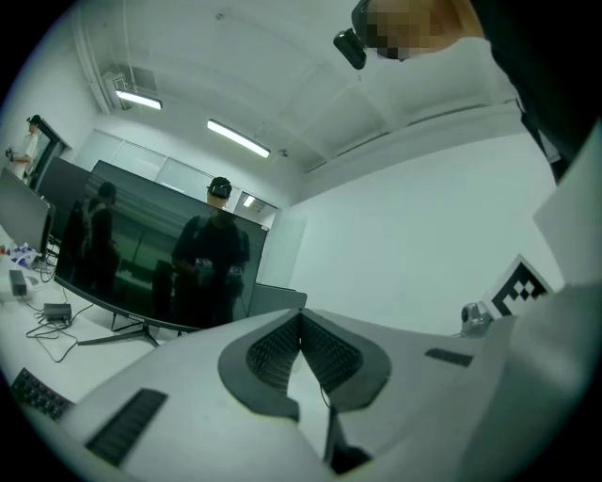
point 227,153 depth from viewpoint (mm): 2470
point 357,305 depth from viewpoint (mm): 1283
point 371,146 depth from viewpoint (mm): 1987
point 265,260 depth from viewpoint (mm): 3066
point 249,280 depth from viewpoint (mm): 415
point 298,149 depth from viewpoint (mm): 2849
